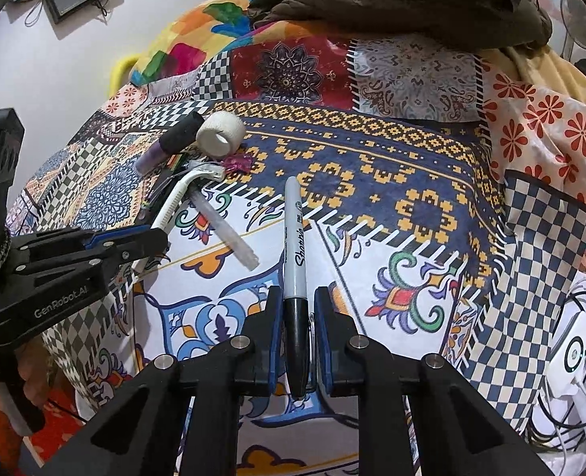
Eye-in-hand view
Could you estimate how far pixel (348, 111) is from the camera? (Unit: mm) Somewhere near 202 mm.
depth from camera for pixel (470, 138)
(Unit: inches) I'd say 7.6 in.
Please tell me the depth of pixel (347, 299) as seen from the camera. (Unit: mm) About 124 mm.
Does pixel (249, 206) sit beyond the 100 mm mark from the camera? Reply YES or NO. YES
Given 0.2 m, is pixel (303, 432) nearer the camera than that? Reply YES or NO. YES
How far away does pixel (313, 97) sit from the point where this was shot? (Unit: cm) Depth: 28.7 cm.
